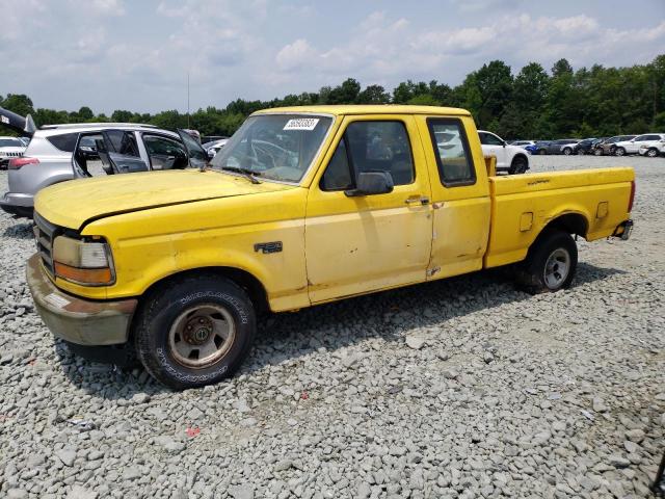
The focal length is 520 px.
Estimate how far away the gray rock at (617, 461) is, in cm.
308.8
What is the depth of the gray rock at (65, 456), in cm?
308.2
